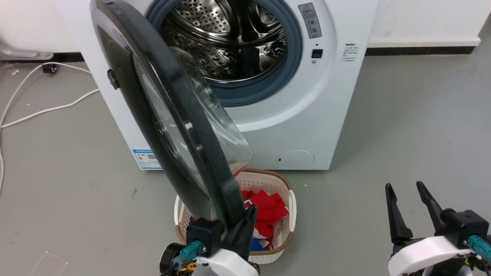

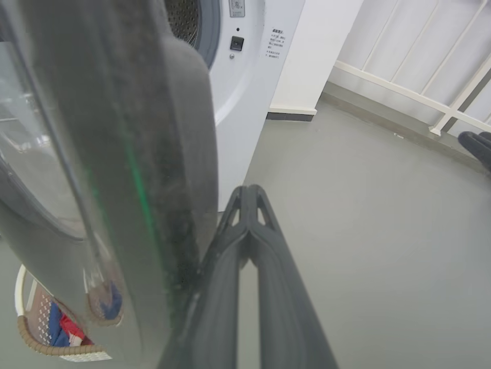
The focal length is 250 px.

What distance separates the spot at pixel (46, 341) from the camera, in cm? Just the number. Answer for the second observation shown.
39.2

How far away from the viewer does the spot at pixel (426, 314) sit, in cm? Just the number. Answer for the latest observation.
68.5

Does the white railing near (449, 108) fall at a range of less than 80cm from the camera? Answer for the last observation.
no

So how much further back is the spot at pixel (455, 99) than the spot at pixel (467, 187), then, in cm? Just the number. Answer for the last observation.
20.1

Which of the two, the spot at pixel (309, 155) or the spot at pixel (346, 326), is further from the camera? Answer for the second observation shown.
spot at pixel (309, 155)

